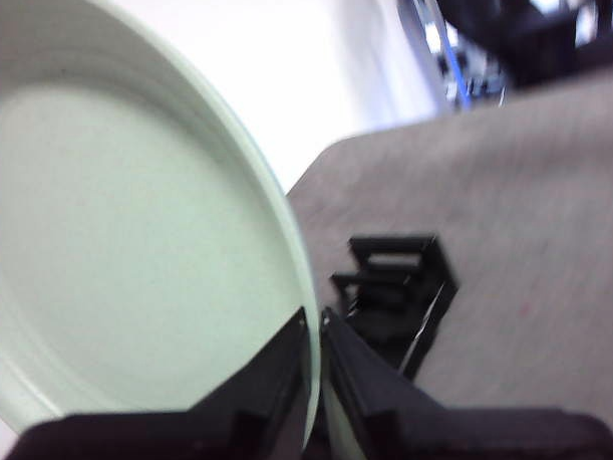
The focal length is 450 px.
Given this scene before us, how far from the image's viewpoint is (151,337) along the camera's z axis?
172 millimetres

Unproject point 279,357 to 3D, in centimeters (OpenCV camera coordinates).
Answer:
(-0.6, 2.7, 9.9)

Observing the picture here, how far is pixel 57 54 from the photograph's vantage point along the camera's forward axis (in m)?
0.14

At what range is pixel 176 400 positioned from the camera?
17.6cm

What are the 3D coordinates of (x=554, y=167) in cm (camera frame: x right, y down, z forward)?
(32.5, -8.2, 59.5)

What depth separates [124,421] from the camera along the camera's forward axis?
56 millimetres

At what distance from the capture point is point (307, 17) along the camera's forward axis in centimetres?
104.7

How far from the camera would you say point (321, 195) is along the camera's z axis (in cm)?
86.8

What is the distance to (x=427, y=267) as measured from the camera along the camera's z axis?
0.49 meters

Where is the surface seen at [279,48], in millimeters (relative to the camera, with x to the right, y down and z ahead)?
(-57, -384, 970)

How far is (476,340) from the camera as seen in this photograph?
1.481ft

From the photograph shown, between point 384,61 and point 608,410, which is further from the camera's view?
point 384,61

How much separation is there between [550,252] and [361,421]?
487 millimetres

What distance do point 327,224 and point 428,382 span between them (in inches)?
14.81

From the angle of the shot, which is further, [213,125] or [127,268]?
[127,268]

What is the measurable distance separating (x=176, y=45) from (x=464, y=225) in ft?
1.85

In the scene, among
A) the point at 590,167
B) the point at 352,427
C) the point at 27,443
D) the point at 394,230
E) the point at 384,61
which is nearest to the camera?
the point at 27,443

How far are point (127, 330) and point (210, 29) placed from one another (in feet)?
2.58

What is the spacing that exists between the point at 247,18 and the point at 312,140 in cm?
27.8

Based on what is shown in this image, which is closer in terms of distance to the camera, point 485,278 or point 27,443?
point 27,443

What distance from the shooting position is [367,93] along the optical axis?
120.5 centimetres

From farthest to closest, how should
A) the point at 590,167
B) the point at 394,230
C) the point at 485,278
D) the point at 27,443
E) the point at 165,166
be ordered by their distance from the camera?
1. the point at 394,230
2. the point at 590,167
3. the point at 485,278
4. the point at 165,166
5. the point at 27,443

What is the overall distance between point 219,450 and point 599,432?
4.5cm
